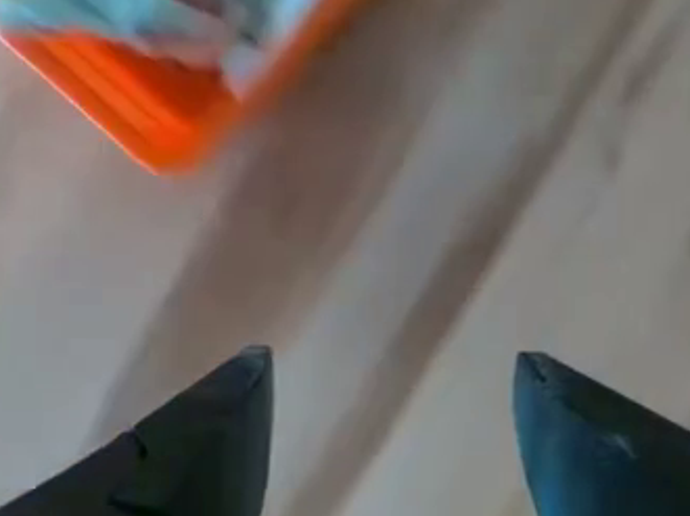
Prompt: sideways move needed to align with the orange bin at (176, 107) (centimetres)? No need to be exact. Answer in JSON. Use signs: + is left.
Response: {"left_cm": 6}

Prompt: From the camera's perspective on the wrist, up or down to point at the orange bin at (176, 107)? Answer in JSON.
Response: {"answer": "up"}

